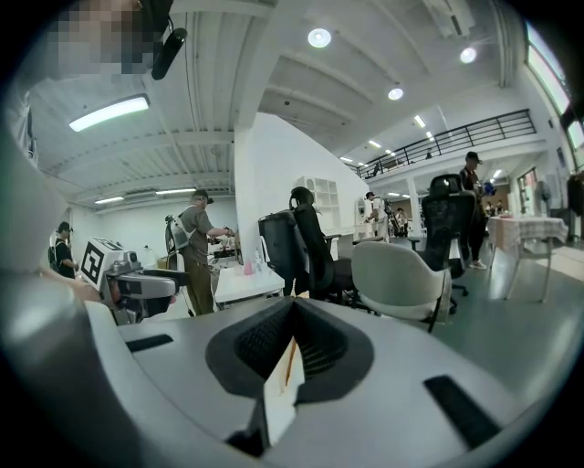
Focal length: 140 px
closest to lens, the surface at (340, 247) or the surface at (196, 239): the surface at (196, 239)
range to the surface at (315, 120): 16.3ft
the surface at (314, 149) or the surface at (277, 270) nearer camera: the surface at (277, 270)
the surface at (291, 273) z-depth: 4.4ft
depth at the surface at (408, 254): 1.2ft
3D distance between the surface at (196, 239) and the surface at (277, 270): 3.0ft
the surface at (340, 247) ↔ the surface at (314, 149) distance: 7.8ft
